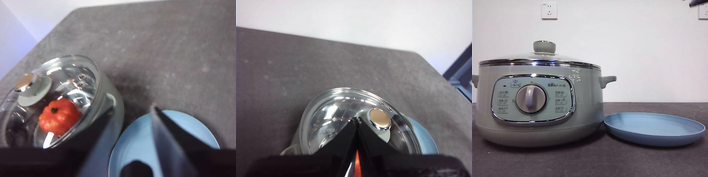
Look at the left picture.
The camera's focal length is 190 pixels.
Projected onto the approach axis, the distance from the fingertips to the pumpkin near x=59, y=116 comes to 22 cm.
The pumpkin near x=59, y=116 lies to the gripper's left.
